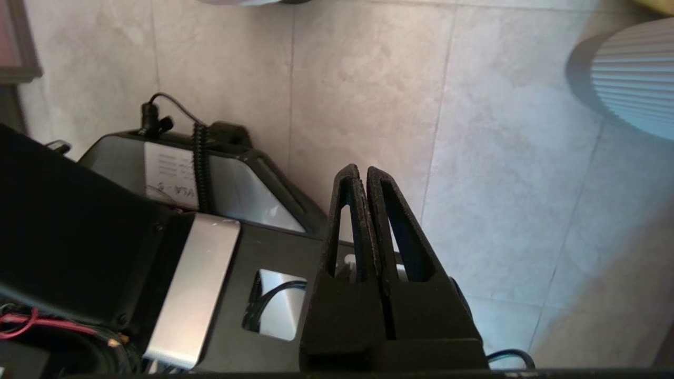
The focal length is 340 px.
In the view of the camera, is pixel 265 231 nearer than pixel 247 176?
Yes

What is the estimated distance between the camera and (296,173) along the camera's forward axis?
2.469 ft

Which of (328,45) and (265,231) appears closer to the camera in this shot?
(265,231)

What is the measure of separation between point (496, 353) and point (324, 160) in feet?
2.07

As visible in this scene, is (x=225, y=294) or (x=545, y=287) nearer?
(x=225, y=294)

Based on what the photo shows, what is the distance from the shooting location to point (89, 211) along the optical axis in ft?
0.96

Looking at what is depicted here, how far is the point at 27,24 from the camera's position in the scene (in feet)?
2.46

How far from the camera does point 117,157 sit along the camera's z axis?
0.54 m

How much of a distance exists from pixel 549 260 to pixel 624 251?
142 millimetres

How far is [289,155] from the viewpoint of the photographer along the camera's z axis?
2.432 feet

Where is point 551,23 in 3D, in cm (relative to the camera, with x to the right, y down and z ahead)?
(37.2, -29.2, 58.7)

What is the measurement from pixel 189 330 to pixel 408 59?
0.57 metres

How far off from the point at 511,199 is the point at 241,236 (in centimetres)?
58.0

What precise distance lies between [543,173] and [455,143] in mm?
185

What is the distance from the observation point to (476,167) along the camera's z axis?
69.3 centimetres

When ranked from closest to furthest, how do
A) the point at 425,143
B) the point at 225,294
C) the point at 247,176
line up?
the point at 225,294, the point at 247,176, the point at 425,143

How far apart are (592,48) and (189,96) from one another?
76.6 centimetres

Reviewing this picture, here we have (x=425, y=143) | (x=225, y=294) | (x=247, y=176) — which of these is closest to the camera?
(x=225, y=294)

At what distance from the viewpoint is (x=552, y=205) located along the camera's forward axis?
691mm

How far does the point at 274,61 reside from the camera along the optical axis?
0.68m

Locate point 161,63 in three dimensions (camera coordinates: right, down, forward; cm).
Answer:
(-37.9, -27.3, 72.7)

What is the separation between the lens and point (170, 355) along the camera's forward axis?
0.31 meters

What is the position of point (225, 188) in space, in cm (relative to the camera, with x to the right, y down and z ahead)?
(-17.5, -0.4, 52.6)
